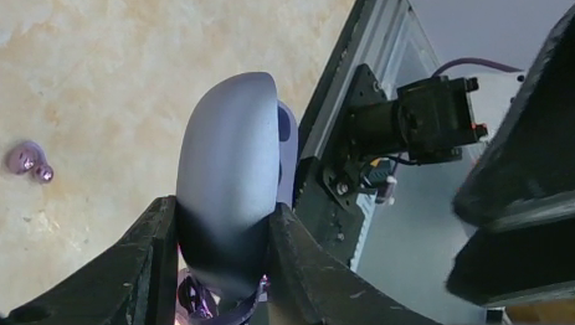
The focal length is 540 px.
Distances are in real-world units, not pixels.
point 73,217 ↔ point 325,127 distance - 0.33 meters.
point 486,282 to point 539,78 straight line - 0.06 meters.
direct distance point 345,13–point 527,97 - 0.57 meters.
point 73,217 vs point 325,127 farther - Point 325,127.
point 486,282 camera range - 0.16 meters.
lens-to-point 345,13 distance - 0.70 meters.
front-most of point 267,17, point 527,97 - Point 527,97.
